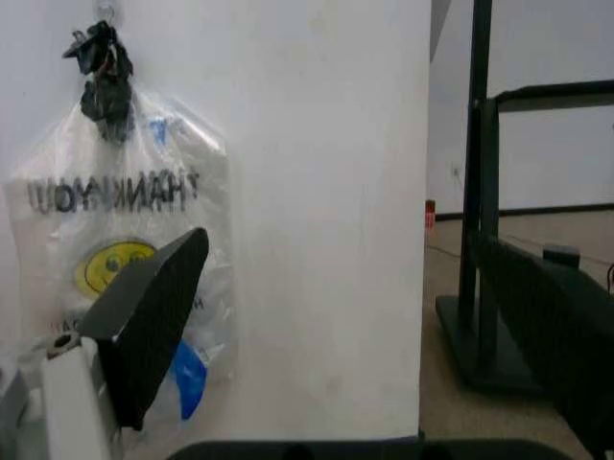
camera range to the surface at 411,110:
538mm
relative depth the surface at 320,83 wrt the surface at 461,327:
-430mm
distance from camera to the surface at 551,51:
2492mm
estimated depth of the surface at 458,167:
2776mm
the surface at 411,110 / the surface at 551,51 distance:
2828mm
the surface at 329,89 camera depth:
514mm
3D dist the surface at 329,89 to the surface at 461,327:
729mm
